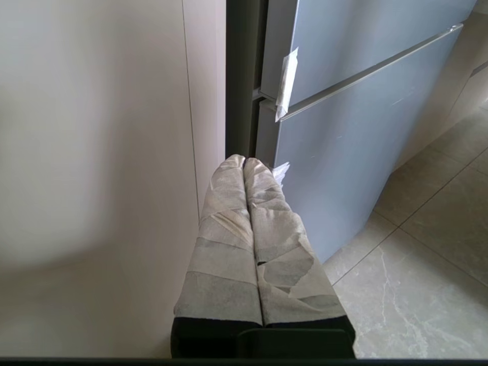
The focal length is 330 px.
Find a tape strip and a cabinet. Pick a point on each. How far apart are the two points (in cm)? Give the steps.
Tape strip: at (285, 82), depth: about 46.3 cm
Cabinet: at (40, 152), depth: about 37.6 cm
Gap across the image: about 31.5 cm
Depth gap = 46.3 - 37.6 = 8.7 cm
Total distance = sqrt(gap across the image^2 + depth gap^2) = sqrt(31.5^2 + 8.7^2) = 32.7 cm
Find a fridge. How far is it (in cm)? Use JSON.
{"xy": [345, 168], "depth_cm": 77.9}
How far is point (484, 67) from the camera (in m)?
1.409
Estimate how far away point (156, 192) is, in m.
0.543
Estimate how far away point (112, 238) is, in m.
0.534
